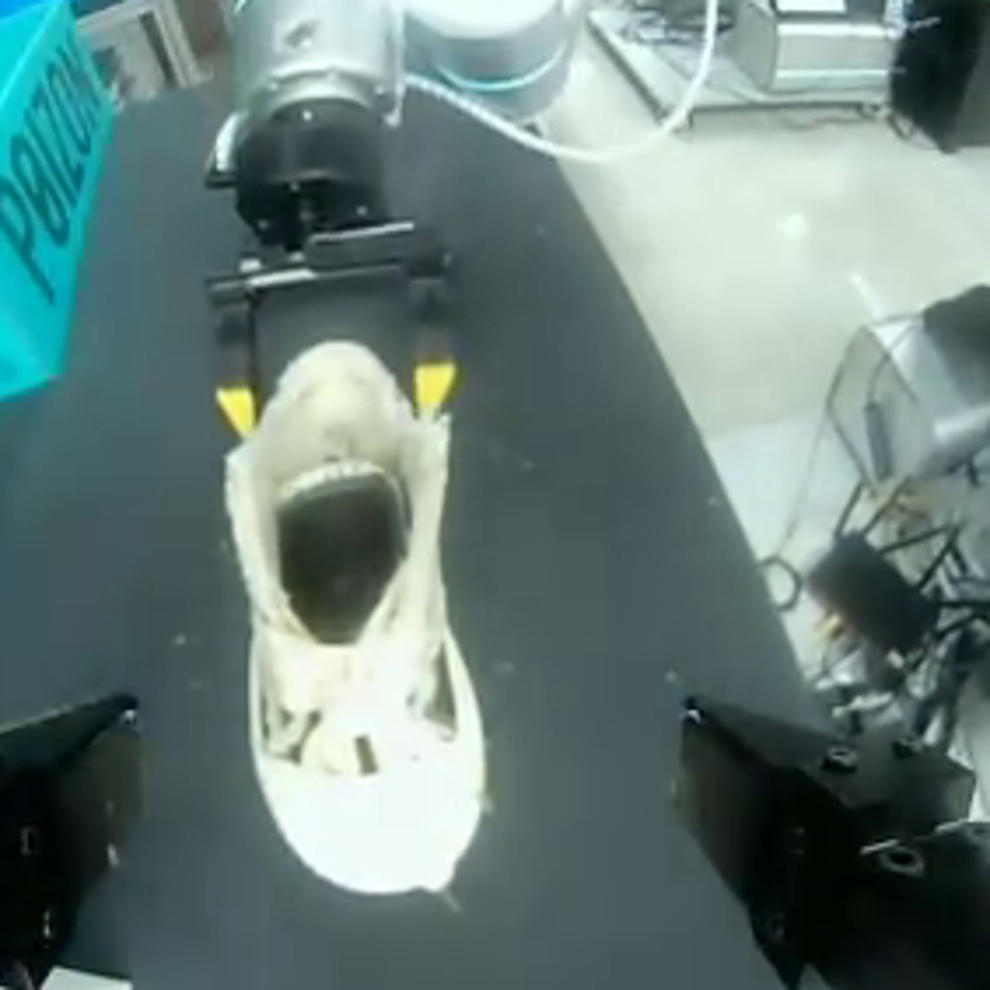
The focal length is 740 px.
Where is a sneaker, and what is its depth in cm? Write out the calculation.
Pixel: (365, 708)
Opposite edges: (252, 631), (447, 610)
Apparent size = √((447 - 252)² + (631 - 610)²) = 196 px
Physical size ≈ 7.5 cm
Distance from the camera = focal length · physical size / apparent size = 740 · 7.5 / 196 = 28.3 cm
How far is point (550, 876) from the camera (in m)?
0.278
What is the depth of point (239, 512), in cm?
28.5
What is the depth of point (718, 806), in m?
0.085
